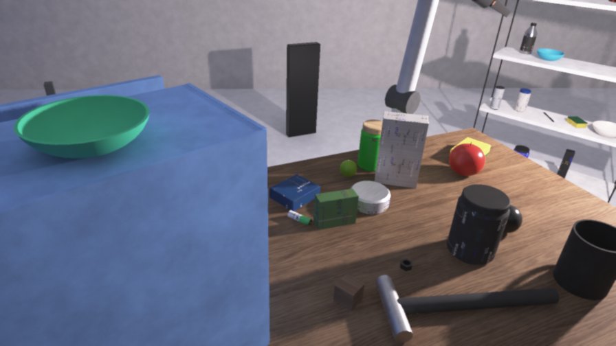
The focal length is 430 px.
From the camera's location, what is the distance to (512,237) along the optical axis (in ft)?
2.751

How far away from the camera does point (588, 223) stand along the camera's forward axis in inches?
28.54

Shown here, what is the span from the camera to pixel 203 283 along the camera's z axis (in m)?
0.470

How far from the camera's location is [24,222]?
0.319m

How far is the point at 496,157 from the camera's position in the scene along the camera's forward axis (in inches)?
44.22

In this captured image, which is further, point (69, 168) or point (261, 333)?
point (261, 333)

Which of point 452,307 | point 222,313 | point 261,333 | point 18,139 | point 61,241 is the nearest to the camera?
point 61,241

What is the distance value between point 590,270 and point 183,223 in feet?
2.089

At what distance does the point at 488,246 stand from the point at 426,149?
454 mm

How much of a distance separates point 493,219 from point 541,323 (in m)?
0.171

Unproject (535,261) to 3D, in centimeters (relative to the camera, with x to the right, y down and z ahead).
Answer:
(41.5, 16.2, 77.9)

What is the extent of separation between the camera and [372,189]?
90.5 centimetres

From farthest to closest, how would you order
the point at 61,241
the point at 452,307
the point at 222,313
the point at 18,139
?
the point at 452,307, the point at 222,313, the point at 18,139, the point at 61,241

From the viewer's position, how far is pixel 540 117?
2.470 m

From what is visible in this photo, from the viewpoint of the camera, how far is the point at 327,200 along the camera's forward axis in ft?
2.646

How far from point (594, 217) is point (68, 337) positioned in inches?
38.28

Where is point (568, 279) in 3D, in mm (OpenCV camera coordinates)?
(433, 176, 711)

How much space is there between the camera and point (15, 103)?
493 mm

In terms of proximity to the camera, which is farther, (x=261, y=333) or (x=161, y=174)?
(x=261, y=333)

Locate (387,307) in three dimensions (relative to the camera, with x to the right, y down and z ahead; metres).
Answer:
(0.120, 0.204, 0.649)

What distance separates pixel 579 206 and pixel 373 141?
47.2 cm

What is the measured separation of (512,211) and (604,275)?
185 millimetres

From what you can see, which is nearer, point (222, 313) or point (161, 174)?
point (161, 174)
